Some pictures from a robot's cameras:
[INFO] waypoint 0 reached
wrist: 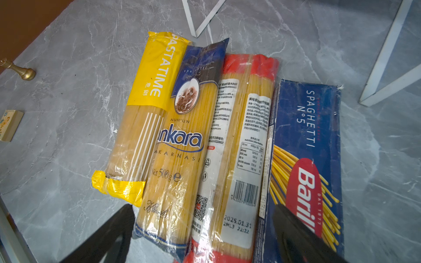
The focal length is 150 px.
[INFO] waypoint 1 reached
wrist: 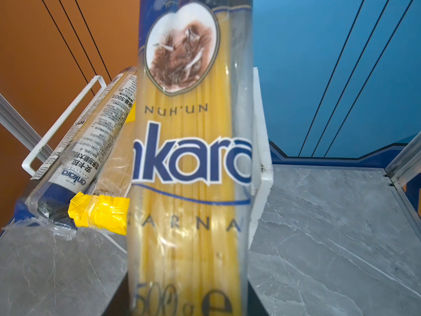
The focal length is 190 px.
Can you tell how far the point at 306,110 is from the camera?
~514 millimetres.
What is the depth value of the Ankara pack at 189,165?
~62 millimetres.
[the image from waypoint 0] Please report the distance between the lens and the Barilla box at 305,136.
~160 millimetres.
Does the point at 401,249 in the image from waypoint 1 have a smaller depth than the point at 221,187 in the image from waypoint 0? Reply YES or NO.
NO.
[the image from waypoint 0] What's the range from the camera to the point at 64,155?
~258 millimetres.
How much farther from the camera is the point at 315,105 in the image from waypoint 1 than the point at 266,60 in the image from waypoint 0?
293 millimetres.
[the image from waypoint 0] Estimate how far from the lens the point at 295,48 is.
~242 millimetres.
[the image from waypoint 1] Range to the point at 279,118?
~536 millimetres.
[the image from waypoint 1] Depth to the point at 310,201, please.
~564 millimetres.
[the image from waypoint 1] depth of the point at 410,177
~586 millimetres.
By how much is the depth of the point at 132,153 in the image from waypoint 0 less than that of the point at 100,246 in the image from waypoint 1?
308 millimetres.
